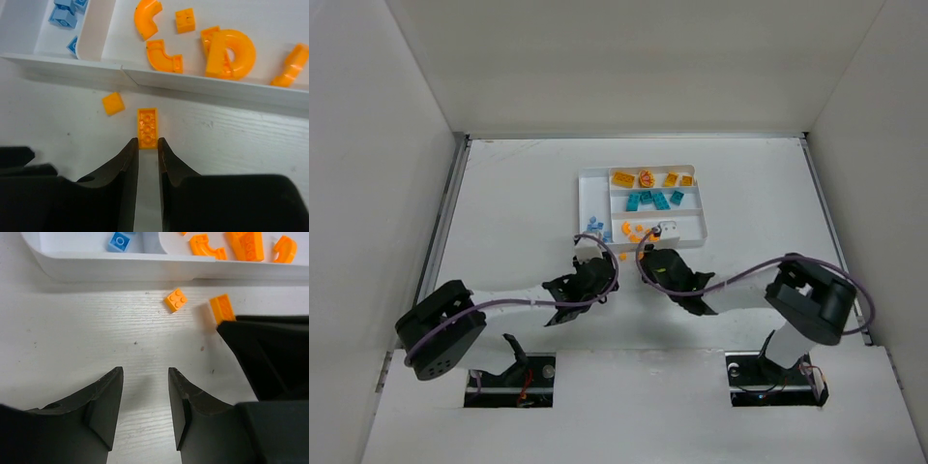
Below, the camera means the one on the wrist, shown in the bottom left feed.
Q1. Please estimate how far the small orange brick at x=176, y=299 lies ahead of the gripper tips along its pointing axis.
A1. 66 millimeters

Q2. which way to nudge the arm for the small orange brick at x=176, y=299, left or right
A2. right

